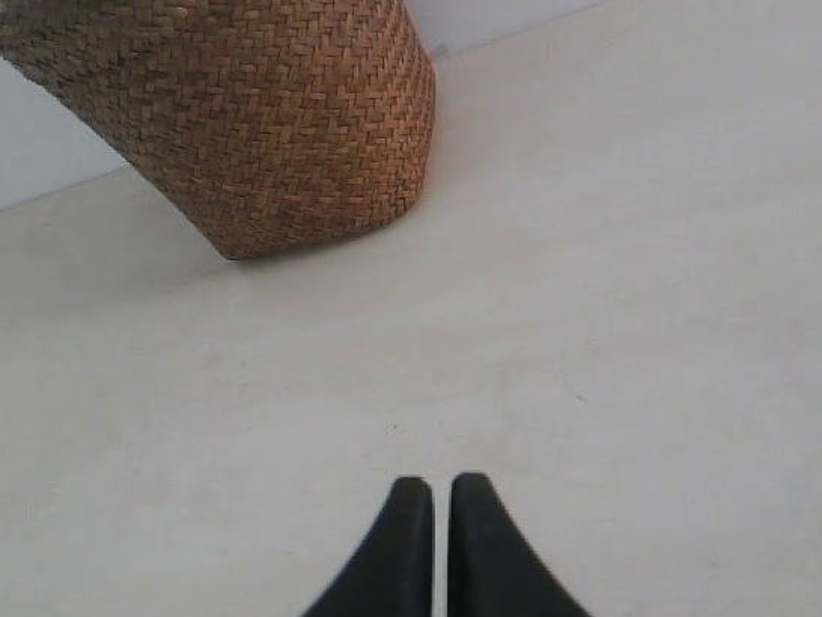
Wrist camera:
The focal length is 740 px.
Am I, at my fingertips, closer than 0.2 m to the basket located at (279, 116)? nope
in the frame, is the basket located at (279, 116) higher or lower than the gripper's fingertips higher
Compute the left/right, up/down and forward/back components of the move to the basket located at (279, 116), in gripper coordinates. 0.087 m to the left / 0.039 m up / 0.334 m forward
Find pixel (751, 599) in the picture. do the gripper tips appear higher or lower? higher
